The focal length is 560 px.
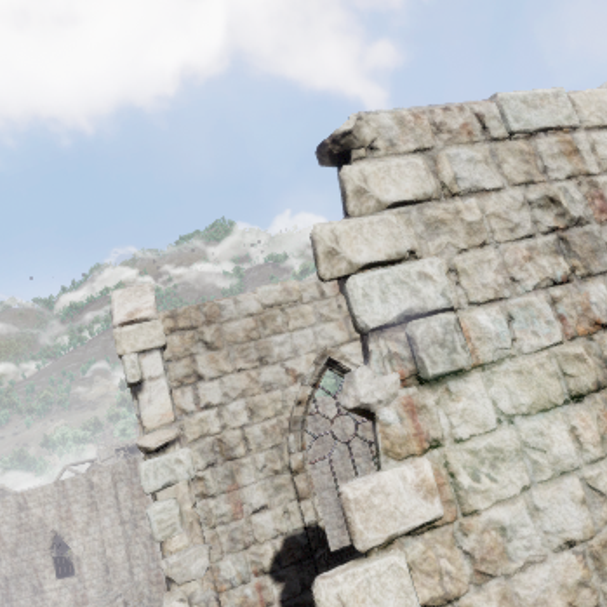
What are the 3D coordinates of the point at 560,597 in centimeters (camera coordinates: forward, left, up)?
(357, -165, -185)

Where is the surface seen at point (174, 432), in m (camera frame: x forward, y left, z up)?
(6.85, 1.47, -1.48)

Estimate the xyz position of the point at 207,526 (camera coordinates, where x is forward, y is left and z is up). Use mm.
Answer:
(8432, 1322, -3154)

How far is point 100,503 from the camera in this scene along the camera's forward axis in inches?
1437

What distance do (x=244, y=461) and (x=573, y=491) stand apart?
5762 millimetres

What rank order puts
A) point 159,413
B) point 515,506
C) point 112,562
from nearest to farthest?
point 515,506 < point 159,413 < point 112,562

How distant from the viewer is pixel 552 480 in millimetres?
3730

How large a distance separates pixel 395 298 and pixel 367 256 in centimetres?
34

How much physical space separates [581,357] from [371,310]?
1.69m

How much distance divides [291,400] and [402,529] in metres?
5.74

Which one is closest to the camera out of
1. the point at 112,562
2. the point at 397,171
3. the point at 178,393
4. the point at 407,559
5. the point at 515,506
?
the point at 407,559

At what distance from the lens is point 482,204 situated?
4116mm

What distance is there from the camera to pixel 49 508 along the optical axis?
3761 centimetres

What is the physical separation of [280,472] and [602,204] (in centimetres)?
622

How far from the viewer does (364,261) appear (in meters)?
3.72

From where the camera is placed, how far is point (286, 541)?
861cm

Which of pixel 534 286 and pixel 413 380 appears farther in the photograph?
pixel 534 286

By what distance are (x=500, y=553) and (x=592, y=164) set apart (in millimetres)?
3144

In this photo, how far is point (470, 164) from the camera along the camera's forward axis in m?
4.17

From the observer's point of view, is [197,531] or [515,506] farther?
[197,531]

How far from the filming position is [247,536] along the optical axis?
335 inches

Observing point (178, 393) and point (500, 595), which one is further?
point (178, 393)

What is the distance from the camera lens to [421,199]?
13.0 ft
